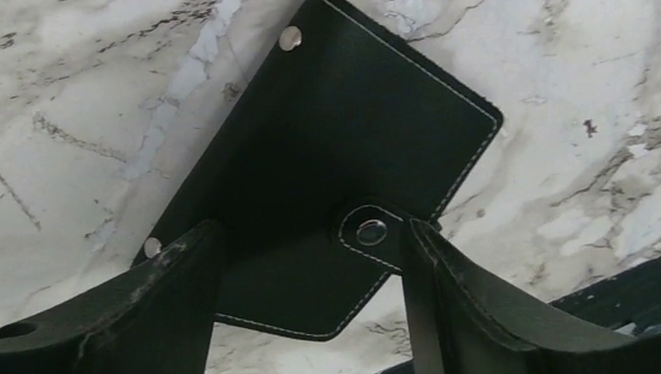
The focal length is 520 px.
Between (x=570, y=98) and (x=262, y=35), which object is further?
(x=570, y=98)

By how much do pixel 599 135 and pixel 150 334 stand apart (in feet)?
0.600

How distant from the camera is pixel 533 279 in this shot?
0.237 metres

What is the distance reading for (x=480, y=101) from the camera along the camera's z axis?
16.1cm

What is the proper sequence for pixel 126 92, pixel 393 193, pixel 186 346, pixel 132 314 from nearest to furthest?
pixel 132 314 → pixel 186 346 → pixel 126 92 → pixel 393 193

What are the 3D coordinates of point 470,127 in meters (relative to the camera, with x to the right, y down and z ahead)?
(0.044, -0.019, 0.164)

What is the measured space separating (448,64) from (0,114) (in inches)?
4.97

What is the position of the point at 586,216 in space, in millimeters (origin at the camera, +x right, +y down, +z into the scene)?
(112, 13, 226)

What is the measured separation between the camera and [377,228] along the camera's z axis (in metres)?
0.168

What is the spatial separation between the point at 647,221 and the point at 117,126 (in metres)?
0.232

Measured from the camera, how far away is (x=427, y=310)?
0.114m

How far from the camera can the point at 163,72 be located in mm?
138

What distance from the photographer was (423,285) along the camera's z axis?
11.8cm

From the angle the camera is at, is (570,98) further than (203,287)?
Yes

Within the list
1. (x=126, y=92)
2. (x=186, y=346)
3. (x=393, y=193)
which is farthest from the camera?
(x=393, y=193)

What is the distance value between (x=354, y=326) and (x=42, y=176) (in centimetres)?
12.8

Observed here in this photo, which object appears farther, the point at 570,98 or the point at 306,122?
the point at 570,98

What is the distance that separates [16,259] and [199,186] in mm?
57

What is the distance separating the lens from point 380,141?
0.516 feet

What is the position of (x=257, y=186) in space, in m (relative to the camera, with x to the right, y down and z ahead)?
(-0.021, 0.000, 0.154)

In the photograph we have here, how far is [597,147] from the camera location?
0.206 meters

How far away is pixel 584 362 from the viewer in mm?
44

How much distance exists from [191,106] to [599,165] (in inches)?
6.46
